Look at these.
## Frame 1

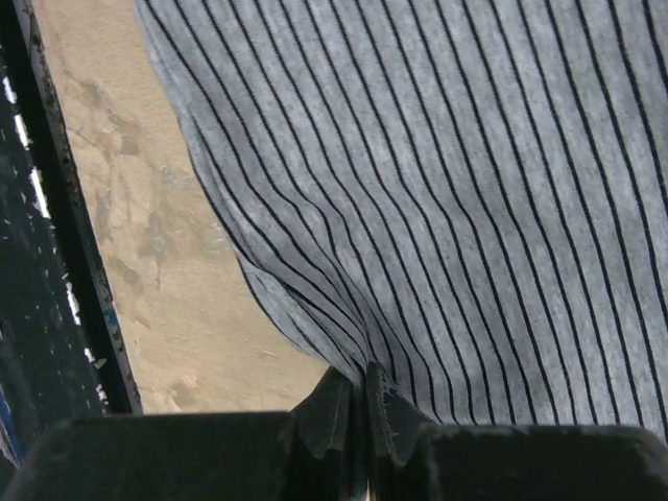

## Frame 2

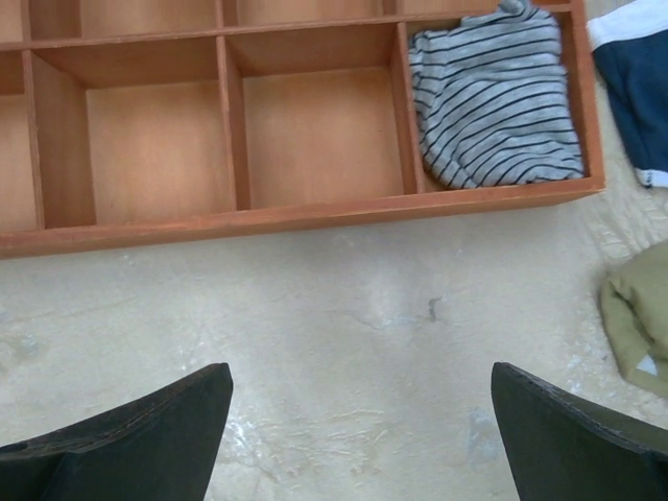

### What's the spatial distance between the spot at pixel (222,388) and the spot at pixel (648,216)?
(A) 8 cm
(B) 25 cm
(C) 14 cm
B

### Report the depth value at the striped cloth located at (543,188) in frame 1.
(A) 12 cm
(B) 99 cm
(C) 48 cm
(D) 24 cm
A

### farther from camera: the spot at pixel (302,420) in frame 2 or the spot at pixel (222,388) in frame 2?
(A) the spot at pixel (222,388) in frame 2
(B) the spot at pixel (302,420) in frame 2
B

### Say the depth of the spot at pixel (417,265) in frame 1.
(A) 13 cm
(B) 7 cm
A

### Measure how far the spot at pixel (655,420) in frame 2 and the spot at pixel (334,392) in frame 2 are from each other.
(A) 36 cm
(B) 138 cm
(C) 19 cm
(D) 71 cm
C

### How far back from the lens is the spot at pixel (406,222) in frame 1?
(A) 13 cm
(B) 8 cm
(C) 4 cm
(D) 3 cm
A

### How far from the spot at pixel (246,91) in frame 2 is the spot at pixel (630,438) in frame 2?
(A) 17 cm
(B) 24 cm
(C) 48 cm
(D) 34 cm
B

